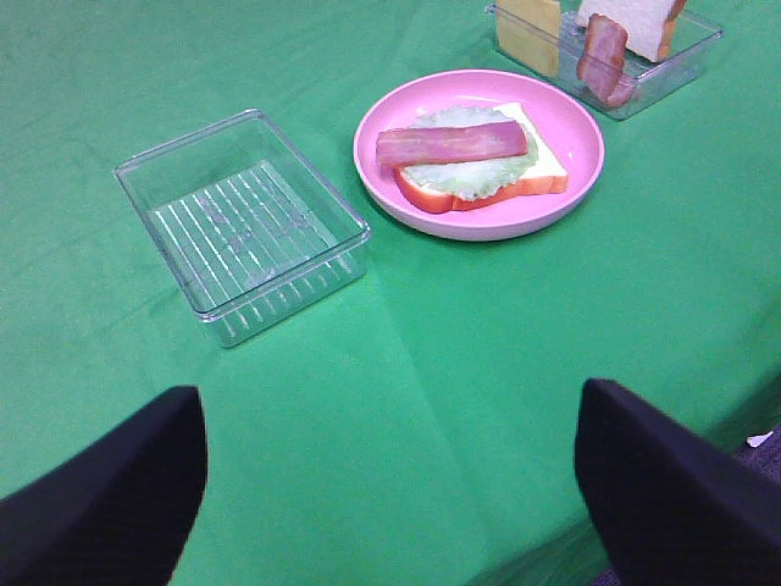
Operator: How far ahead of the fingertips, in the direction they point, is the bacon at [403, 147]?
Robot: 16.0 inches
Operator: Does the extended centerline of the gripper come within 0.42 inches of the bacon at [403, 147]? Return a boolean.
Robot: false
